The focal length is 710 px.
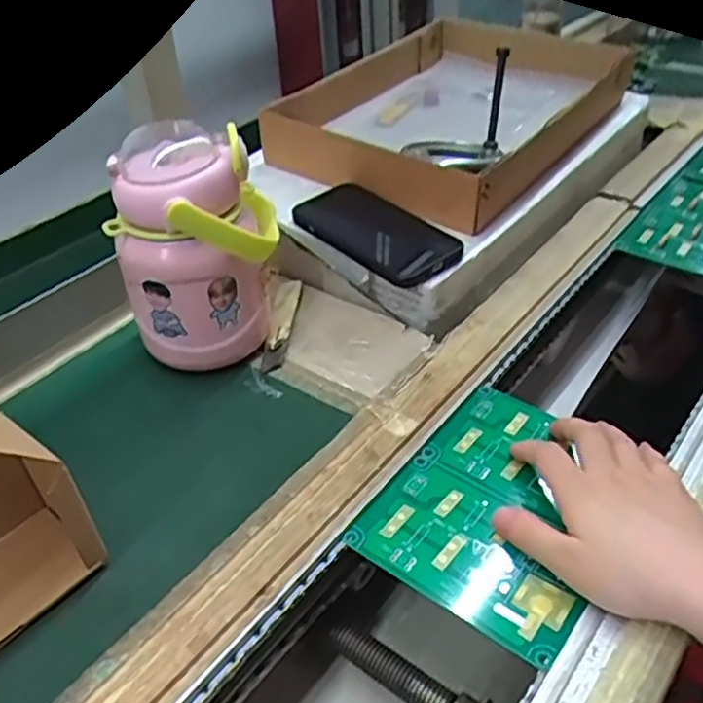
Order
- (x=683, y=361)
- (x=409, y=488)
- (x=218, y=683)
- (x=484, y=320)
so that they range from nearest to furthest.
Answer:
(x=218, y=683)
(x=409, y=488)
(x=484, y=320)
(x=683, y=361)

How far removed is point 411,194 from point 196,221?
0.744 feet

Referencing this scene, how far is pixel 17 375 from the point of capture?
53.6cm

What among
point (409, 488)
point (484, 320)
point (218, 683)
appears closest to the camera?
point (218, 683)

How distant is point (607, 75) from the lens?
2.425 ft

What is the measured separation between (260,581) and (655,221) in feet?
1.663

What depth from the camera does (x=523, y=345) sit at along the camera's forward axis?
55.1 cm

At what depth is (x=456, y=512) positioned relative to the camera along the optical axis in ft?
1.430

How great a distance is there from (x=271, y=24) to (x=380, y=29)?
4.261 feet

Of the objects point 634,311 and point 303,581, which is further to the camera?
point 634,311

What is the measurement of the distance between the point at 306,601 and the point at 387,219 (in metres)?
0.338

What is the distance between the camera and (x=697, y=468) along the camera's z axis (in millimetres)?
438

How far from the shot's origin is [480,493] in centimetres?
44.8

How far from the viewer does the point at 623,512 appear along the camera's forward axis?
37.8 cm

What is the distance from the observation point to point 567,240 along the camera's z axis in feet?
2.106

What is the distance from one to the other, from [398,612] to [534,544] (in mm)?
147

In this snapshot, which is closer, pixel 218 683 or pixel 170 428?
pixel 218 683

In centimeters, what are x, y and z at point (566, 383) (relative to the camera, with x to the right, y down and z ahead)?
(23.3, 3.4, 76.8)

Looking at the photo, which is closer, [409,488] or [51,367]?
[409,488]

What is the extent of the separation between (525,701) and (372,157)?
17.39 inches

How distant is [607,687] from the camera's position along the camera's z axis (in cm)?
34.1

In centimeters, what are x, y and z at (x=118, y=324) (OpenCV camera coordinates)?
(-19.4, -2.2, 58.9)

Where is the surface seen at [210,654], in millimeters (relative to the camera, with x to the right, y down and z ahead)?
(-73, 158, 370)
